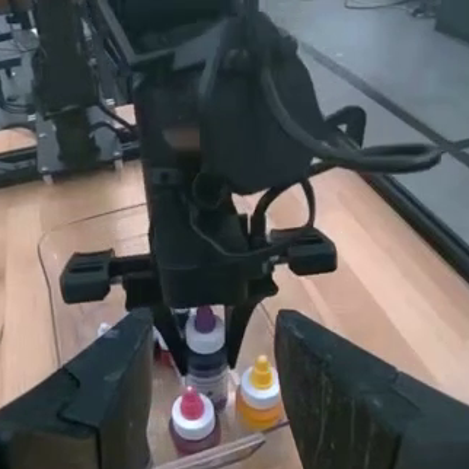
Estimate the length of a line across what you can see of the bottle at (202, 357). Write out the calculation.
True size: about 2.8 cm
Edges: (189, 358), (227, 357)
Apparent size = sqrt((227 - 189)^2 + (358 - 357)^2) = 38 px
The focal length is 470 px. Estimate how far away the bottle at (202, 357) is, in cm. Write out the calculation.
Distance = focal length * true size / apparent size = 470 * 2.8 / 38 = 34.6 cm
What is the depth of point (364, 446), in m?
0.071
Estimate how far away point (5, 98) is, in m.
2.676
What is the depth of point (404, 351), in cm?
43.9
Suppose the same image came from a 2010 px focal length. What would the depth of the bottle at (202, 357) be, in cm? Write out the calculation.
Distance = focal length * true size / apparent size = 2010 * 2.8 / 38 = 148.1 cm
